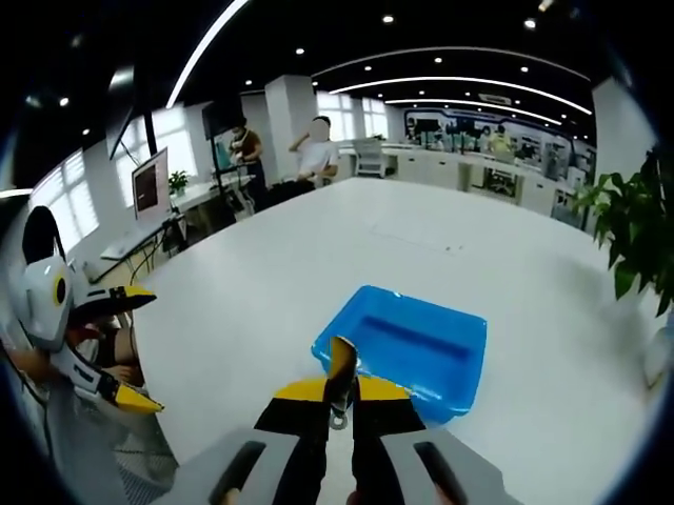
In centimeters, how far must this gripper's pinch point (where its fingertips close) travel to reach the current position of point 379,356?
14.2

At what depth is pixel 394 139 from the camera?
17.922ft

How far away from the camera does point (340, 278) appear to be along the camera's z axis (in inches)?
15.68

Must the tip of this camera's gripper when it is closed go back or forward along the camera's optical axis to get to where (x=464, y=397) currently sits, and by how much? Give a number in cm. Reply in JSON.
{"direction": "forward", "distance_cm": 2.5}

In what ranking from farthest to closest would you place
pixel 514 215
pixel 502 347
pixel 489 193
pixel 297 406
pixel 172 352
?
pixel 489 193 → pixel 514 215 → pixel 172 352 → pixel 502 347 → pixel 297 406

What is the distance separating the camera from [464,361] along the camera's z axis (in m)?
0.221

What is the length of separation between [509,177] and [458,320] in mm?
4462

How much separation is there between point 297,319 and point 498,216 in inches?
27.04

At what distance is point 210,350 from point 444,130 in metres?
5.571

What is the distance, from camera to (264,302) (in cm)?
36.0

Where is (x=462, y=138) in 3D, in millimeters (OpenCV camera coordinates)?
(2705, -2853, 3727)

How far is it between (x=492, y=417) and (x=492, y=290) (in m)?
0.226

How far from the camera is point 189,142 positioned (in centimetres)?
288.5

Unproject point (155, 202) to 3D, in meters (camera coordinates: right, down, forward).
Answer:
(-0.641, -0.229, 0.552)

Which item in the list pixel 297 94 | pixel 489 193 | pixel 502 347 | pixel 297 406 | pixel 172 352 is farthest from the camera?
pixel 489 193

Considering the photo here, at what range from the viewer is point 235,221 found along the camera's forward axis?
2177 millimetres

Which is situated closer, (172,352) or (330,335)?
(330,335)

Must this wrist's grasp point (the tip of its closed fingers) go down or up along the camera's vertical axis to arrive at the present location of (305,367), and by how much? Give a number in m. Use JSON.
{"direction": "down", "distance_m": 0.060}

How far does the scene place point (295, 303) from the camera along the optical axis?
35.2 centimetres

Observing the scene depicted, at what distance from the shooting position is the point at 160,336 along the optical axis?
0.974ft

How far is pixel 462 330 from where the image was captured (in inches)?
8.94

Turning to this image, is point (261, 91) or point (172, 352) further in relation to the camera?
point (261, 91)

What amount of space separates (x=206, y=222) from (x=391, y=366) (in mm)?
2631

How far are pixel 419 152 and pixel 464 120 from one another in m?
2.766

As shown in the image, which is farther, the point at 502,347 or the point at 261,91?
the point at 261,91

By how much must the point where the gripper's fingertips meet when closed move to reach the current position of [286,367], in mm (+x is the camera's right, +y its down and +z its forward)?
(-69, 62, 127)

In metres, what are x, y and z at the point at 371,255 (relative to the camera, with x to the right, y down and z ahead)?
(0.065, -0.026, 0.452)
